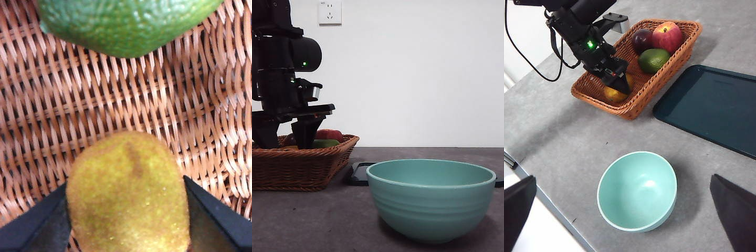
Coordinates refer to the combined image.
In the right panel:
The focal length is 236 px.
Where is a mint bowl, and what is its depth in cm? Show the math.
Location: (637, 191)
Opposite edges: (637, 151), (637, 232)
Apparent size = 232 - 151 = 81 px
Actual size ≈ 12.0 cm
Depth = focal length * actual size / apparent size = 236 * 12.0 / 81 = 35.0 cm
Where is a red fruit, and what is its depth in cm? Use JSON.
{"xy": [667, 36], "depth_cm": 51.7}
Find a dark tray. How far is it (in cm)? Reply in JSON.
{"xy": [729, 113], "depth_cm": 42.1}
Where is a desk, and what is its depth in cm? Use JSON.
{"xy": [555, 131], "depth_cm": 56.8}
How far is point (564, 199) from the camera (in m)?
0.436
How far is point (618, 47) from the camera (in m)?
0.594
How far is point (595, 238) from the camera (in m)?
0.370
